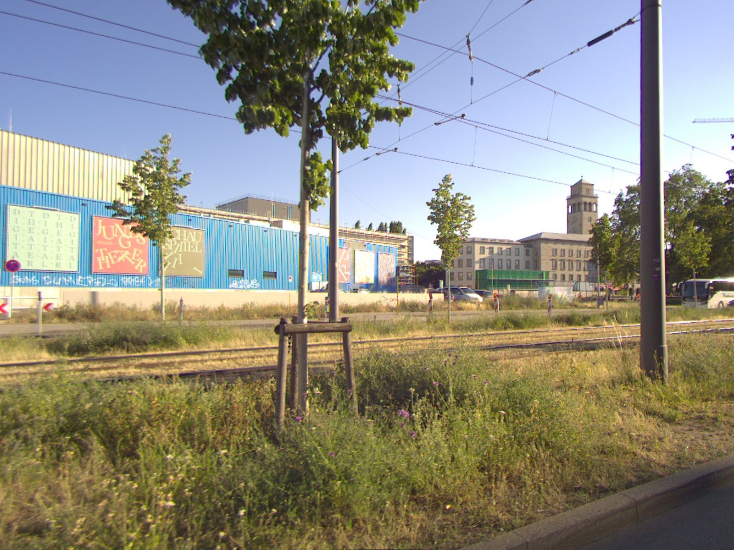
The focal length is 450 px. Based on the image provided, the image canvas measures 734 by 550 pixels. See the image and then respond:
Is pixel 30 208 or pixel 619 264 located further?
pixel 619 264

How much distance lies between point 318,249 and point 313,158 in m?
52.8

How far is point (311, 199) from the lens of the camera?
4259mm

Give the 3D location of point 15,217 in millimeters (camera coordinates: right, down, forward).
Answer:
(-24461, -3811, 32655)

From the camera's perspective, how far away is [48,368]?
8.75m

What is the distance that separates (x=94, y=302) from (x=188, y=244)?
19325 mm

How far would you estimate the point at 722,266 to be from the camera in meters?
58.2

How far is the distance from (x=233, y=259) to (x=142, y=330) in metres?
35.9

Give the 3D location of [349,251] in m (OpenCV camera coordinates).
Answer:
(-2.26, -3.02, 61.52)

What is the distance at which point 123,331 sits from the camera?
11480 mm

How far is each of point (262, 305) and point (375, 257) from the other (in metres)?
40.1

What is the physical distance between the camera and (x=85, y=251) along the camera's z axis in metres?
36.1

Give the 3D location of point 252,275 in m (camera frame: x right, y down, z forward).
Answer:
(-12.15, 0.05, 48.52)

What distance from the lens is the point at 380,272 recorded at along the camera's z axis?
2625 inches

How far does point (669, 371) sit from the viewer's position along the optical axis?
266 inches

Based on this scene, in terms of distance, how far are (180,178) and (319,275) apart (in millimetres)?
42427

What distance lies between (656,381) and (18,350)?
41.9 feet

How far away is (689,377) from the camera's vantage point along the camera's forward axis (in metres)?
6.71

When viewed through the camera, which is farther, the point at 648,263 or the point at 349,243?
the point at 349,243

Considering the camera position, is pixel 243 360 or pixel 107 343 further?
pixel 107 343

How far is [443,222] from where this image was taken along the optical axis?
61.5 ft

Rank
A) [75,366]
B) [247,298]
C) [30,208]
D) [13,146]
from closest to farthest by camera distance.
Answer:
[75,366]
[247,298]
[30,208]
[13,146]

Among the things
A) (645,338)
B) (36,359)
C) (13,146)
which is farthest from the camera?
(13,146)
